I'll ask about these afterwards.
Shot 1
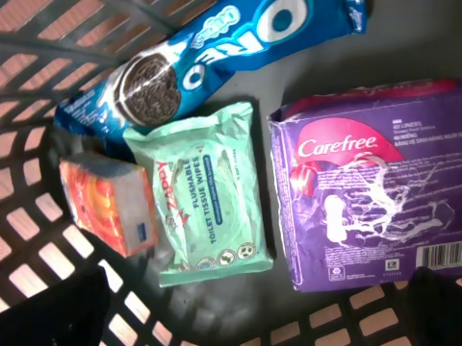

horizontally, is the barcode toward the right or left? right
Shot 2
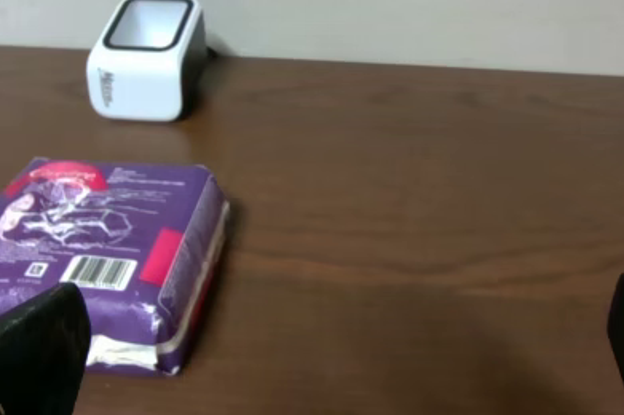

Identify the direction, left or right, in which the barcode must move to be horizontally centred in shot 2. right
